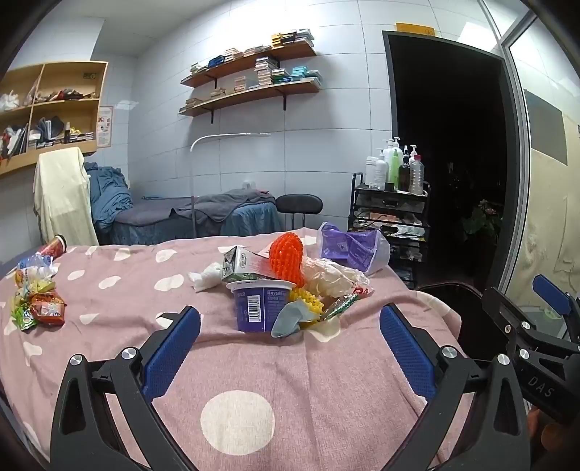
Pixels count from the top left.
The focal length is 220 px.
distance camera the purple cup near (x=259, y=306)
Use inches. Around 9.9 inches
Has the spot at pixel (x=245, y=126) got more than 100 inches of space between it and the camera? No
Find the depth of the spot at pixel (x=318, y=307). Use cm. Around 28.4 centimeters
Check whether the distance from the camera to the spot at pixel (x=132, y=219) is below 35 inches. No
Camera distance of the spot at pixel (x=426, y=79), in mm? Around 1408 millimeters
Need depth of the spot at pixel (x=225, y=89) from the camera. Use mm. Around 1445 millimeters
